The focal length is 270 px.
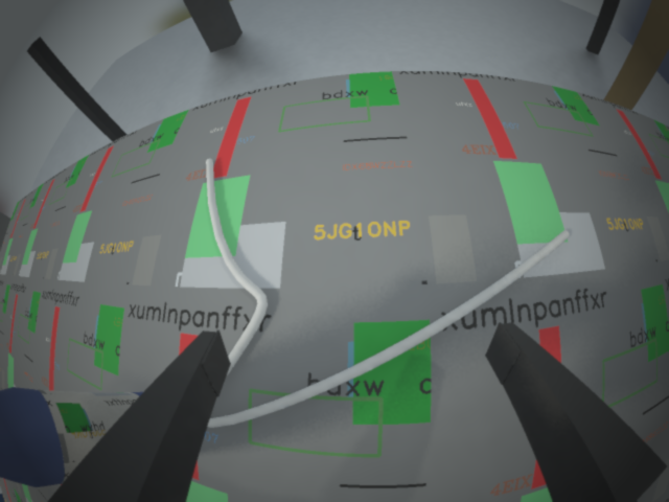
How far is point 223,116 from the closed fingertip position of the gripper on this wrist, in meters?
0.21

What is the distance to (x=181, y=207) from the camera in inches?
6.53

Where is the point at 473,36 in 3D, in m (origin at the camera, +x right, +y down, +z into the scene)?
(1.019, -1.581, 1.372)

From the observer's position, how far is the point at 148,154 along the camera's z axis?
0.20 metres

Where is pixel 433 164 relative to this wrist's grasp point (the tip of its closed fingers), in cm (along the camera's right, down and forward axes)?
(4.7, -8.3, 6.0)

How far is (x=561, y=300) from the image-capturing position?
105 millimetres

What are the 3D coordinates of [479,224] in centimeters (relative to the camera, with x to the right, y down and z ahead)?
(7.6, -1.4, 12.8)

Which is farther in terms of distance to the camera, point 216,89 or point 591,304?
point 216,89

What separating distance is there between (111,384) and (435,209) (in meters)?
0.24

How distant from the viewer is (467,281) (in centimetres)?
11.9

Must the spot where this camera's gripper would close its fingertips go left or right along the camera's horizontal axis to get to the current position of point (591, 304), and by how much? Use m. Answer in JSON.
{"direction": "right", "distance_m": 0.131}

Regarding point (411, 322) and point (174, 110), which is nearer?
point (411, 322)

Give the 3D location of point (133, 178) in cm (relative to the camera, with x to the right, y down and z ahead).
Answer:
(-18.2, -6.6, 19.3)

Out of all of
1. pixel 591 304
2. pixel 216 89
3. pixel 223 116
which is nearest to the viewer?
pixel 591 304

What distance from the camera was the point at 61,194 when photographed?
0.23m

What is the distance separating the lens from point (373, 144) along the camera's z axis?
157 mm

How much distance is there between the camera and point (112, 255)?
165 mm

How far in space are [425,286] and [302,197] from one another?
82mm

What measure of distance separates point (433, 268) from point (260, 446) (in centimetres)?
12.2

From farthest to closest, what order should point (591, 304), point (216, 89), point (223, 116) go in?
point (216, 89) → point (223, 116) → point (591, 304)

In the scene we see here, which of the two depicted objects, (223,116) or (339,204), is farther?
(223,116)

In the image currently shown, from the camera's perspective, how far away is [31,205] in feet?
0.86

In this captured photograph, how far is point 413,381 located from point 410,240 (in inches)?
2.66

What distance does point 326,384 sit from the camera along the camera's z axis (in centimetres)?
10.9

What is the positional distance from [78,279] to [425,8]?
2.80 m

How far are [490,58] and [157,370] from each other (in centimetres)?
206.6
